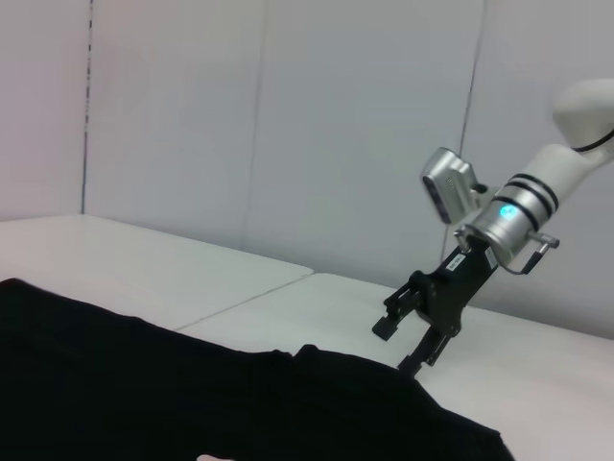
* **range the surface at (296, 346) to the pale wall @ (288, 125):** 17.5 in.
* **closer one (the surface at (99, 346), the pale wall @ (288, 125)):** The surface at (99, 346).
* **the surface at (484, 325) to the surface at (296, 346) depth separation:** 5.7 in.
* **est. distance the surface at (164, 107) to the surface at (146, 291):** 16.6 in.
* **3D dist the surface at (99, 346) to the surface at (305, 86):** 21.7 in.
